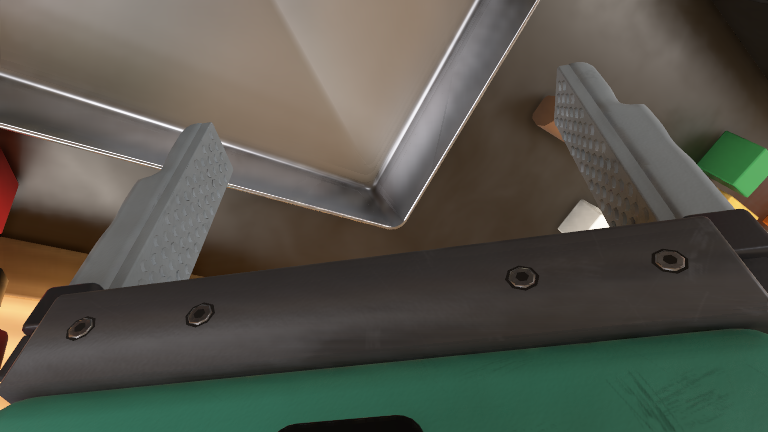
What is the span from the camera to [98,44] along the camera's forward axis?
250 mm

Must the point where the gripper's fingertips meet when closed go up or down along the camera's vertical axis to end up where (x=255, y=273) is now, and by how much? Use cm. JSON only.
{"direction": "down", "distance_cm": 4.1}

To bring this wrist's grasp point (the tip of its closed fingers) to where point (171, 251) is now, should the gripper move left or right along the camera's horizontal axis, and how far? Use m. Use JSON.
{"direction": "left", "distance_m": 0.055}

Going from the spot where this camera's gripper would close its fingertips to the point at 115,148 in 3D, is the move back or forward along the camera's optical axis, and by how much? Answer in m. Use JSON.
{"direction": "forward", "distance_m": 0.075}

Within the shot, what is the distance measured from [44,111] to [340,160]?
172mm

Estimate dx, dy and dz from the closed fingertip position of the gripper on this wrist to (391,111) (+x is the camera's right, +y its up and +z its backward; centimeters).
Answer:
(0.6, 4.1, -17.7)

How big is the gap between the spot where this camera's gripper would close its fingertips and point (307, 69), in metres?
0.16

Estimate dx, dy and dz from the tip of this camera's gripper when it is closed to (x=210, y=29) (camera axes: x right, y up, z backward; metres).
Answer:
(-0.094, 0.070, -0.105)

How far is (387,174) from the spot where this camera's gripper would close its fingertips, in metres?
0.20

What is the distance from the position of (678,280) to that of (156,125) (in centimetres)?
27.9

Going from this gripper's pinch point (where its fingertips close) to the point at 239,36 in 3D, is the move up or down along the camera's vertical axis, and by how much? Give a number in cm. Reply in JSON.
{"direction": "up", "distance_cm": 6.9}

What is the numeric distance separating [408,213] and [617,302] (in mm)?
263

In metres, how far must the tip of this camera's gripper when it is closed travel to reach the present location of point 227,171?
0.06

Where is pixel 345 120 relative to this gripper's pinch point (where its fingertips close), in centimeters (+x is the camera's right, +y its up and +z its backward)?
(-2.6, 3.3, -16.7)

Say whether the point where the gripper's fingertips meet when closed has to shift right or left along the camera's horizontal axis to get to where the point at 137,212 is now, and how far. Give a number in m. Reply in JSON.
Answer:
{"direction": "left", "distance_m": 0.063}

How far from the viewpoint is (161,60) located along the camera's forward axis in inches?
10.45

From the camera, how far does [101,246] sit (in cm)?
11.8

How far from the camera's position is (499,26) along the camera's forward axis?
0.30m

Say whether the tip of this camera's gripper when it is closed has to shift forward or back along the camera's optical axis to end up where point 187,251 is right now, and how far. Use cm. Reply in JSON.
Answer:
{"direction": "back", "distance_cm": 2.7}

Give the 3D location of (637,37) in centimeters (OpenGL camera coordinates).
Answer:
(20.5, 14.4, -39.5)
